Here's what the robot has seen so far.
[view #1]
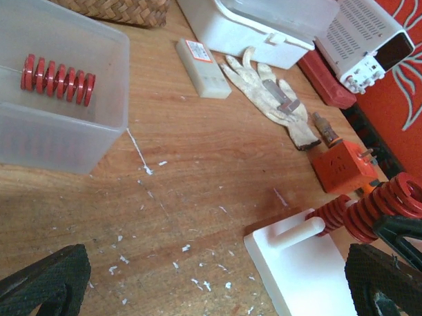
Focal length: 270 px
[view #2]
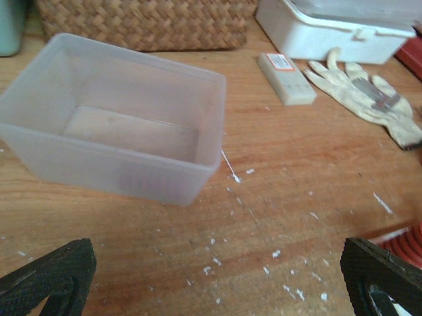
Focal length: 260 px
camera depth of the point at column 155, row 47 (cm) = 33.6
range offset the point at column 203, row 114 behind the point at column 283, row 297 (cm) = 6.9
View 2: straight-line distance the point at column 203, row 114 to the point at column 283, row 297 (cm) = 18.0
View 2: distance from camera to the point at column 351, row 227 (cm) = 25.5
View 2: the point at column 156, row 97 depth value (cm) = 25.5
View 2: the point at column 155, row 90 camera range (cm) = 24.9
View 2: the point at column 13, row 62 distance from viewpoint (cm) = 27.9
